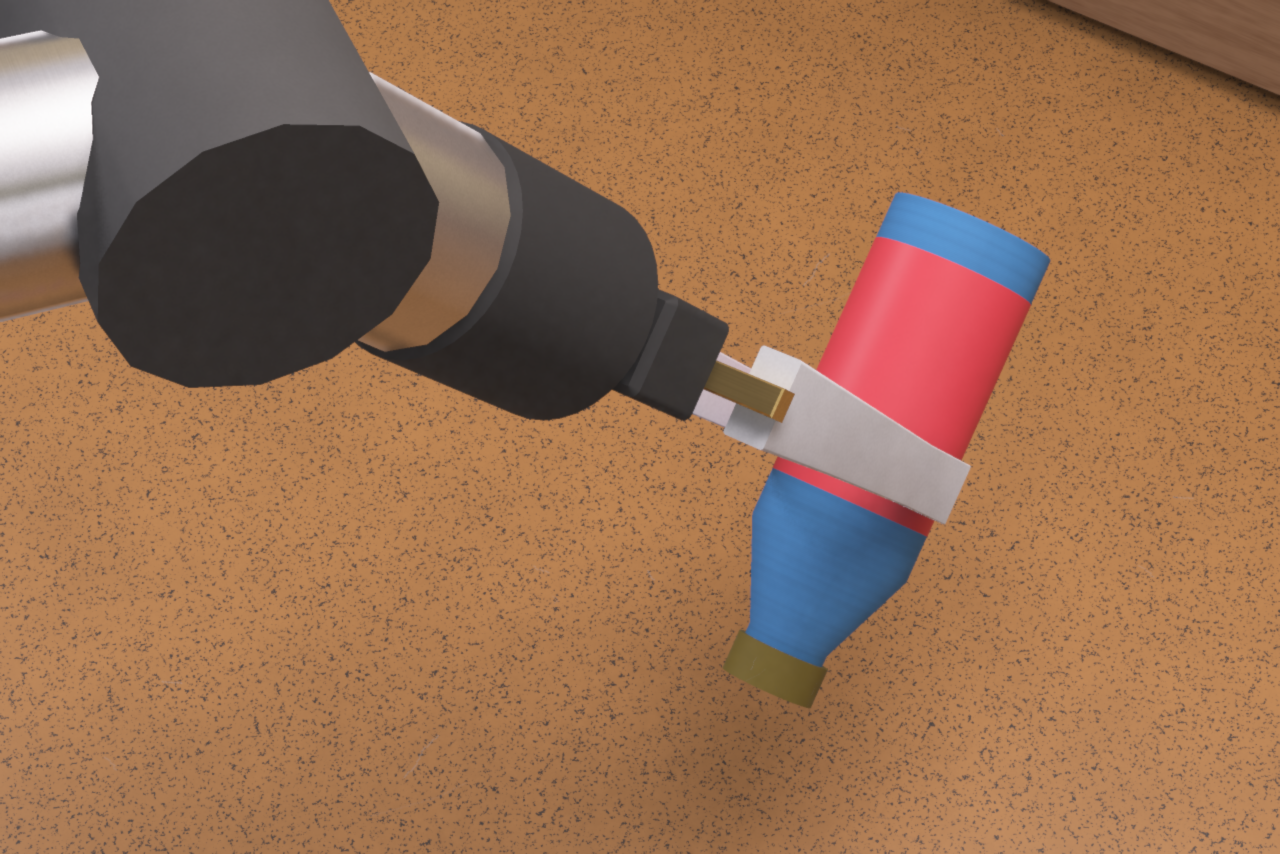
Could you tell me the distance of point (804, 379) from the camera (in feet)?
2.120

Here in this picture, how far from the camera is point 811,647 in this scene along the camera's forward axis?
2.486 ft

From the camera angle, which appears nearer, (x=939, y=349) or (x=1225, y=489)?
(x=939, y=349)

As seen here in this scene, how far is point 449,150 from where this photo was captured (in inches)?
22.39

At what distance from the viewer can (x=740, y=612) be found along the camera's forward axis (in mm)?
935

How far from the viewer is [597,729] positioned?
90.5cm

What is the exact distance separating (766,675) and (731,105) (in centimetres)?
40.6

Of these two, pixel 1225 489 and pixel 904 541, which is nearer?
pixel 904 541

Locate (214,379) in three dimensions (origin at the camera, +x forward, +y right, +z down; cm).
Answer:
(54.0, -9.2, -1.0)

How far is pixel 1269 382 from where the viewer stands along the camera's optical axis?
39.20 inches

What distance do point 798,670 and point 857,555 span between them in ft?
0.134

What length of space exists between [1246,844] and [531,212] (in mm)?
419

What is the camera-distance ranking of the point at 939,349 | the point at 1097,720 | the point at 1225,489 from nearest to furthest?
the point at 939,349
the point at 1097,720
the point at 1225,489

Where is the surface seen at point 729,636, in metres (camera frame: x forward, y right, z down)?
(0.928, 0.033, 0.078)

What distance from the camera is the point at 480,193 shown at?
57.4 centimetres

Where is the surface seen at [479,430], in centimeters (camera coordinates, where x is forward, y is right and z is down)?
(99.0, -6.4, 0.1)

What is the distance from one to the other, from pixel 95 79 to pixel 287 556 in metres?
0.462

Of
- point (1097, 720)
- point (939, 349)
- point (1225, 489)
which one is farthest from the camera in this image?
point (1225, 489)

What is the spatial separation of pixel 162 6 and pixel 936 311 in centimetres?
30.0

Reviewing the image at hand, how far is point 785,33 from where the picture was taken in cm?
112.5

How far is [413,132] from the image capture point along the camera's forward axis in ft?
1.832

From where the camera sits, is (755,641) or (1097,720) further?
(1097,720)

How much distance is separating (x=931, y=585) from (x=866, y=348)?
0.213 m
